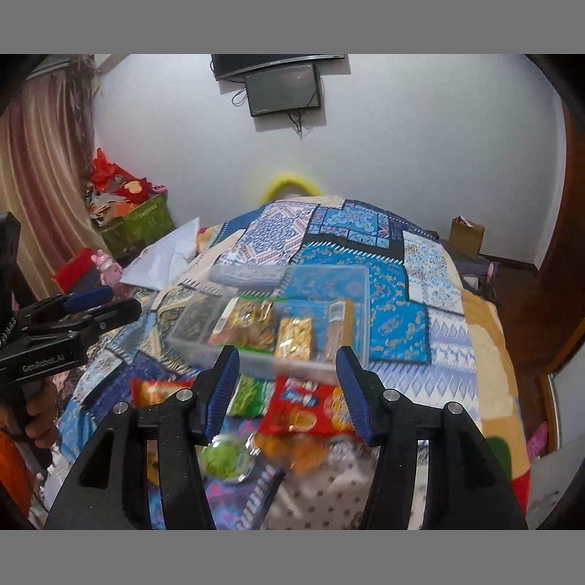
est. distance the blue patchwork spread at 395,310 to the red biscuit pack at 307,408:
21.3 cm
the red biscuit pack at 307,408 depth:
20.7 cm
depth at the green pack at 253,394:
24.5 cm
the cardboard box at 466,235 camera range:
89.6 cm
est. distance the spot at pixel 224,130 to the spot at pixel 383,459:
155.9 cm
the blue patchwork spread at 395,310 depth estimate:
32.8 cm
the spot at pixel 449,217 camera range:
112.8 cm
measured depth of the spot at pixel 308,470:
18.2 cm
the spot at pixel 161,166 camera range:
131.4 cm
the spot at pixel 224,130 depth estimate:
109.2 cm
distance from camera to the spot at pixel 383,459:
4.5 cm
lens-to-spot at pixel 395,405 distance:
6.5 cm
